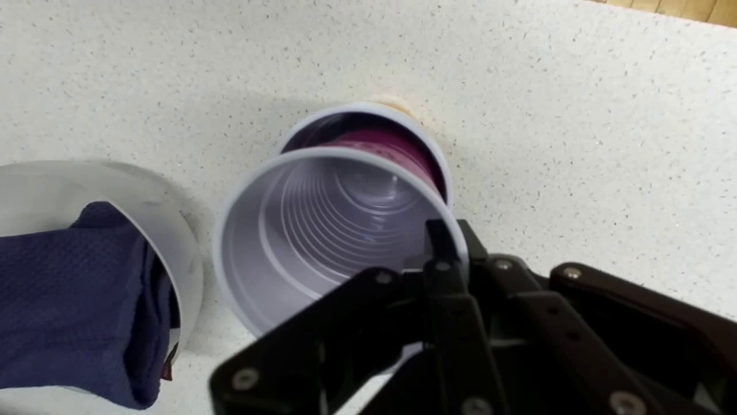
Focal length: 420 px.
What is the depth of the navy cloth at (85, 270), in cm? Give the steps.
Real size ≈ 14.1 cm
Edge pixels: (85, 207), (85, 389)
Apparent size = 389 − 207 = 182 px
Depth = focal length × real size ÷ apparent size = 420 × 14.1 ÷ 182 = 32.5 cm
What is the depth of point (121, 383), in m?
0.306
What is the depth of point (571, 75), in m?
0.292
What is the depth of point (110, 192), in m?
0.292
